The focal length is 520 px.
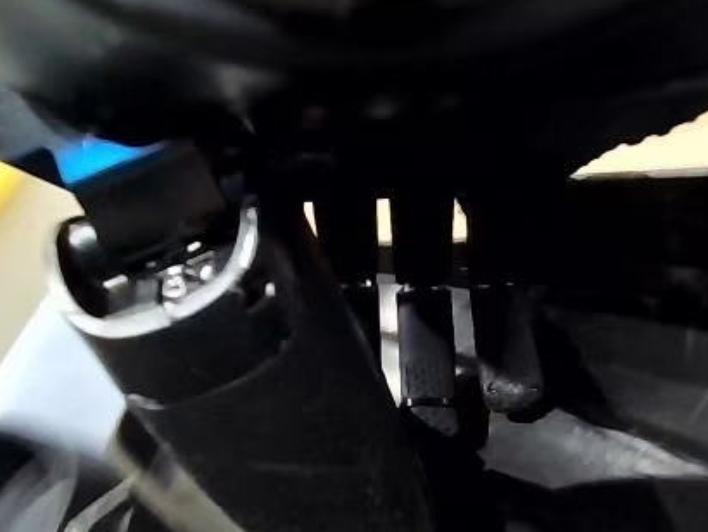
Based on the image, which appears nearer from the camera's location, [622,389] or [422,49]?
[422,49]

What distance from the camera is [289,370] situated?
0.06 meters

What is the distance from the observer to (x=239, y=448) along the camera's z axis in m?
0.06

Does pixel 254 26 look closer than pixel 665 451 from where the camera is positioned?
Yes

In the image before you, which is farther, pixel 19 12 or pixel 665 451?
pixel 665 451

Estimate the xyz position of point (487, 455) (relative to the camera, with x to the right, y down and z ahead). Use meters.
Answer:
(0.031, 0.043, 0.114)

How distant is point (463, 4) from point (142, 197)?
0.116ft

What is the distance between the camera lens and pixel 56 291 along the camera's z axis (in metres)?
0.06

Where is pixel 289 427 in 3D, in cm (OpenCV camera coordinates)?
(-0.8, 1.9, 6.0)

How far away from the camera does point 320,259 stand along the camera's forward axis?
64 millimetres

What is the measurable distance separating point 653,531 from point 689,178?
89mm

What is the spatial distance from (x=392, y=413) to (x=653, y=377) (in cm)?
7.0

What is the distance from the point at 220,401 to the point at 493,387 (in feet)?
0.21

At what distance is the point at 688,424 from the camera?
9.9 cm

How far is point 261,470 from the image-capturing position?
0.06 meters

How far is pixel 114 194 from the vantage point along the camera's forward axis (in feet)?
0.18

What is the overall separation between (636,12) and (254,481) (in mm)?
64

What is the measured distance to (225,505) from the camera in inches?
2.63

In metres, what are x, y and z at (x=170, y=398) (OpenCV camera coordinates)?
(-0.020, 0.014, 0.055)

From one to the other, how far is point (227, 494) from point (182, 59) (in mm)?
51

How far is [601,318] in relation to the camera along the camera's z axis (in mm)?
138
